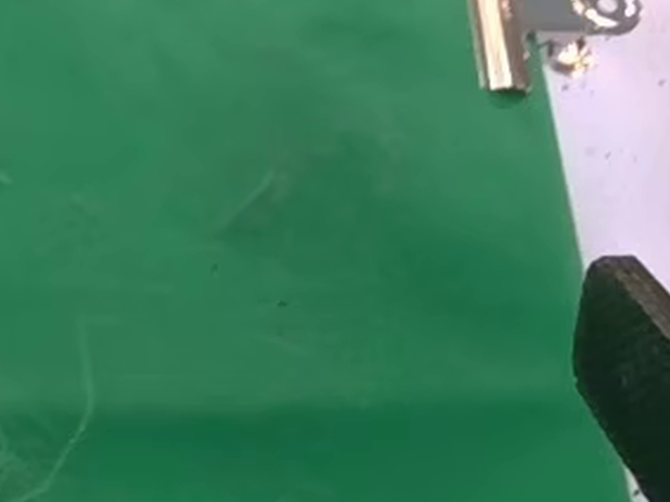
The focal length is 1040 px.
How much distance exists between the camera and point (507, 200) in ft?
1.17

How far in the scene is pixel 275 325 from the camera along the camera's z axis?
31.1cm

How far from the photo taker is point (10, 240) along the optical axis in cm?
29.3

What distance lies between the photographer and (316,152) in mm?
337

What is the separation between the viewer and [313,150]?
33.6cm

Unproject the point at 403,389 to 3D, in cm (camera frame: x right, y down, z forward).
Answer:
(2.0, 4.2, 31.9)

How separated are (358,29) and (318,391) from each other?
0.13 metres

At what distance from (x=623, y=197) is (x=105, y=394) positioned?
7.61 inches

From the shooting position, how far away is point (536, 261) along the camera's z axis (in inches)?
13.79

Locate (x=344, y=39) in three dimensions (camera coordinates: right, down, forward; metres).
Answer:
(0.002, -0.073, 0.355)

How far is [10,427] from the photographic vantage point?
27.5cm

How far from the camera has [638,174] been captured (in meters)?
0.38

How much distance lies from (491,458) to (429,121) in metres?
0.11

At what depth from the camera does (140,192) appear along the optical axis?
12.26 inches

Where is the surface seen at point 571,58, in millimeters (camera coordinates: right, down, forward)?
(84, -70, 386)

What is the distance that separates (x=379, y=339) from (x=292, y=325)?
28 millimetres

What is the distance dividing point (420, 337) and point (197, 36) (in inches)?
4.76
